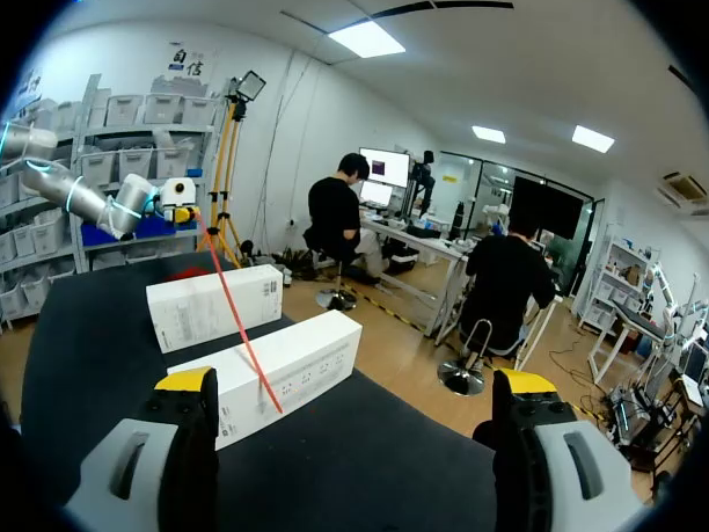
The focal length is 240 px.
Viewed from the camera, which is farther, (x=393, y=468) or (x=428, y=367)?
(x=428, y=367)

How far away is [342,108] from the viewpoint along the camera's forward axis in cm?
291.6

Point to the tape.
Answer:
(240, 323)

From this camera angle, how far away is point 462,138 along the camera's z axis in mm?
4542

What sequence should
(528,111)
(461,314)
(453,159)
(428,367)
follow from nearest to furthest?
(461,314) → (428,367) → (528,111) → (453,159)

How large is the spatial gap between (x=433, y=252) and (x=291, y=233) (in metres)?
1.962

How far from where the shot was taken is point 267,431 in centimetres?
25.8

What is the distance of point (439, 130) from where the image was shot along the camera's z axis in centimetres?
451.3

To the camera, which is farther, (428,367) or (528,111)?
(528,111)

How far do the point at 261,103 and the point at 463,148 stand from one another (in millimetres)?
4915

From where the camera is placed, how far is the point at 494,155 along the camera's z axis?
4.736 m

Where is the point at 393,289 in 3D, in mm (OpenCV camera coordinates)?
(439, 262, 2742)

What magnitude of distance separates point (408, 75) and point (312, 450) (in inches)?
138.51

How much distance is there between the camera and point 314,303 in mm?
2135

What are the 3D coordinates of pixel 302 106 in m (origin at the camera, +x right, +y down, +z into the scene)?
(-0.629, -1.945, 2.468)

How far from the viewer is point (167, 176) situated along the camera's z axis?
51.21 inches

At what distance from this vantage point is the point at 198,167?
179.5 centimetres

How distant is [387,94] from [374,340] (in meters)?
3.701
